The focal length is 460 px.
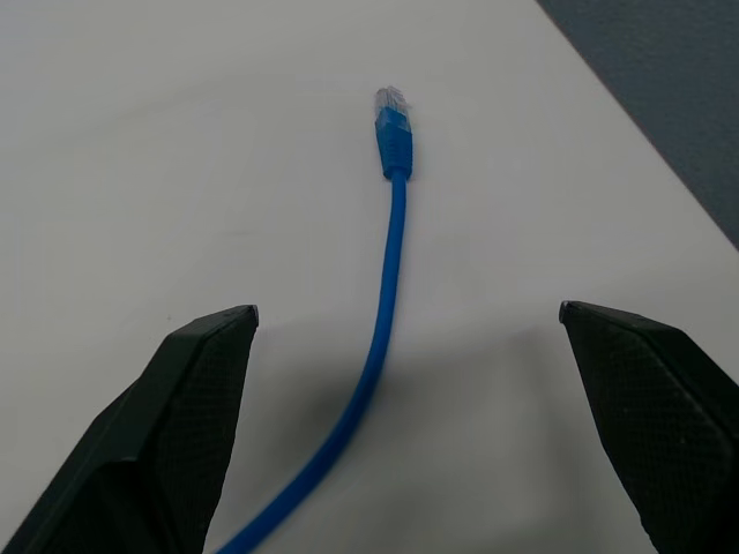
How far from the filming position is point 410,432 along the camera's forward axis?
0.113 meters

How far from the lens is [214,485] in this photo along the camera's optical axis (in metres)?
0.075

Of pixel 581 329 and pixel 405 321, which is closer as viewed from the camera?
pixel 581 329

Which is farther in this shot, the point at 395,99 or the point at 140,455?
the point at 395,99

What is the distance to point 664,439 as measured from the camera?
67mm

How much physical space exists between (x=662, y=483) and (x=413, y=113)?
5.26 inches

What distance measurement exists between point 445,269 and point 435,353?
0.086 feet

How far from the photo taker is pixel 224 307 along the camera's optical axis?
0.402 ft

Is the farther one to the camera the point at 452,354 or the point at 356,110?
the point at 356,110

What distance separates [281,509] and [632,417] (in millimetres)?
74

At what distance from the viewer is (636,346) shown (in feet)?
0.244

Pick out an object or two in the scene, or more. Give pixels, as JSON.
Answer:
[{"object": "blue cable", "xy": [388, 290]}]

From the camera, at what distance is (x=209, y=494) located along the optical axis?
0.240 feet

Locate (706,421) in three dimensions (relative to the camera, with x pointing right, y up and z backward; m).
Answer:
(0.045, -0.019, -0.059)

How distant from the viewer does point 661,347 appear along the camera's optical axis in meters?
0.070

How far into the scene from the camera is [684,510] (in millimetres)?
63

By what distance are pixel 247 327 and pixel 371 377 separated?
0.037 metres

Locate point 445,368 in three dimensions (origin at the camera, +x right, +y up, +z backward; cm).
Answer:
(2.1, -2.4, -12.0)
